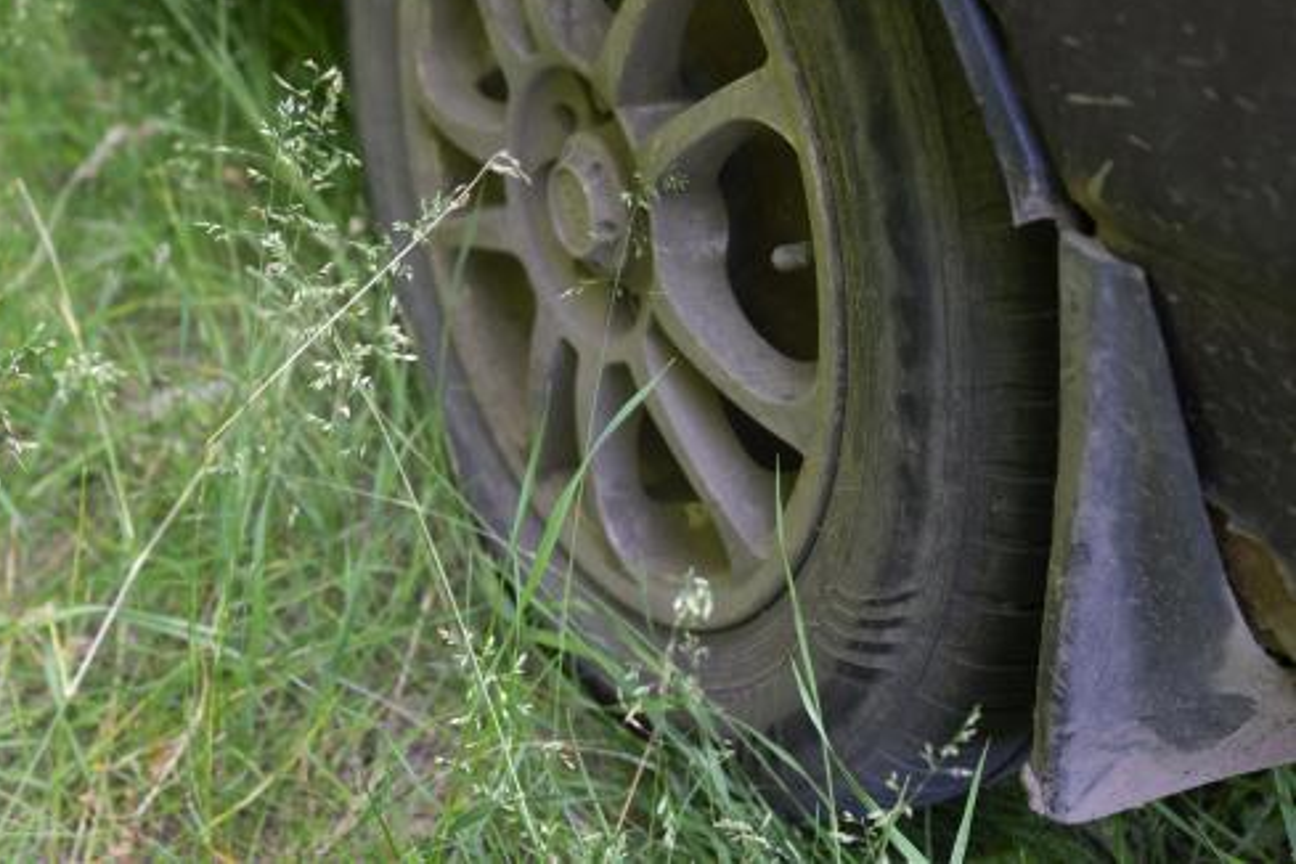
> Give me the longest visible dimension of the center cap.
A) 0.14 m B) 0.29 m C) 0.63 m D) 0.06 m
D
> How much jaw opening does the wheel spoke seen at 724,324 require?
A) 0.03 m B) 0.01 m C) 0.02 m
A
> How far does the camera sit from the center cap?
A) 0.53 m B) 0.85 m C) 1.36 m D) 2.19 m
C
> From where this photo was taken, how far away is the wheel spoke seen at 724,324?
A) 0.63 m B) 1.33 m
B
